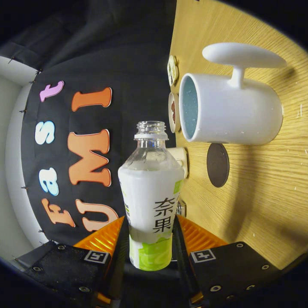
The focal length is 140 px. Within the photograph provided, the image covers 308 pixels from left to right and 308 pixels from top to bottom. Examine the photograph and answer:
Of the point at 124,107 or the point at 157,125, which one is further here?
the point at 124,107

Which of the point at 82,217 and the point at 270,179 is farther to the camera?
the point at 82,217

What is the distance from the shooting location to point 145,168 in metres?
0.10

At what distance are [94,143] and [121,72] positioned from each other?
22.74 inches

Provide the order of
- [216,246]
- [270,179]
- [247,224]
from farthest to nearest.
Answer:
[247,224], [270,179], [216,246]

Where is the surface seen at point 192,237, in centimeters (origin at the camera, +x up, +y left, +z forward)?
(-7.6, -3.1, 8.9)

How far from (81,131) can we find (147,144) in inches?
32.03

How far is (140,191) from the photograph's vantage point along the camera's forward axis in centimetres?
9.6

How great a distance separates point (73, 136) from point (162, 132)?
839mm

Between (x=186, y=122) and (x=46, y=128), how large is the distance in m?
1.10

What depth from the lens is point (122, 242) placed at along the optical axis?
0.289ft

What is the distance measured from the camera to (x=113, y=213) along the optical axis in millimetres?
760

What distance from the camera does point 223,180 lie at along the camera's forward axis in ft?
0.63

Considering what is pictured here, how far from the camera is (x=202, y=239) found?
0.09 metres

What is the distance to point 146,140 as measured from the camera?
11.0 centimetres

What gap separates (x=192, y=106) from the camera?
123mm

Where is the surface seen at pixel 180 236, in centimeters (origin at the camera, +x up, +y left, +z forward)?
(-7.6, -2.2, 9.4)

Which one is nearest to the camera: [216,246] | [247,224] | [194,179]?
[216,246]

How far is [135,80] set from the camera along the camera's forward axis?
761 mm

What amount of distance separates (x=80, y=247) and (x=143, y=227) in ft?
0.19

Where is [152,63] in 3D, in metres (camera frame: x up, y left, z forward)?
(0.700, 0.007, 0.758)

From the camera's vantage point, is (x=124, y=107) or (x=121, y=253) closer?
(x=121, y=253)
